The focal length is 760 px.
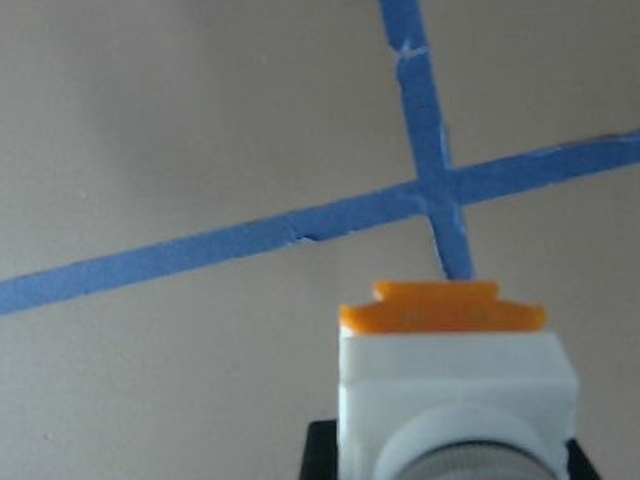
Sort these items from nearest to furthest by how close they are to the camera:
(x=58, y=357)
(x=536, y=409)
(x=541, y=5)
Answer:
(x=536, y=409) < (x=541, y=5) < (x=58, y=357)

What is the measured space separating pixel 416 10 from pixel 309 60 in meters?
0.031

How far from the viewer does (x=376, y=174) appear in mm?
210

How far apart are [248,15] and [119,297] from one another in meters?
0.089

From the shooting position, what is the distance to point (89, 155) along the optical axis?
0.688ft

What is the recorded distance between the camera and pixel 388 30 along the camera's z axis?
0.195 metres

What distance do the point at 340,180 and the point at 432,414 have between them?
0.301ft

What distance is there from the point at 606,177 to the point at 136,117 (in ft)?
0.426

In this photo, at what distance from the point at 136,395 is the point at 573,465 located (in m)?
0.143

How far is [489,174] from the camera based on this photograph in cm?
20.9

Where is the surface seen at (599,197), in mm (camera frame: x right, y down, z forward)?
(79, -12, 211)

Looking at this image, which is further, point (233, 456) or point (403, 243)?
point (233, 456)

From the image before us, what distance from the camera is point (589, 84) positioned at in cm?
19.9

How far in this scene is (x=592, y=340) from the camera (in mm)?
227

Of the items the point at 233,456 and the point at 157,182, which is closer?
the point at 157,182

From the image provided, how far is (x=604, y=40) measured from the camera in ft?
0.637

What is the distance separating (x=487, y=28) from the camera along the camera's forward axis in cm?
19.4

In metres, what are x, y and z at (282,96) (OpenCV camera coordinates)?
(-0.010, -0.038, 0.202)

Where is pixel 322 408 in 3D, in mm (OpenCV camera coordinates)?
(1, 51, 238)

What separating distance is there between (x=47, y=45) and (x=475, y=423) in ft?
0.469

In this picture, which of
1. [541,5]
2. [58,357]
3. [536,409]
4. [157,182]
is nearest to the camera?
[536,409]

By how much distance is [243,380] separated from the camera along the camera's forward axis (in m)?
0.235
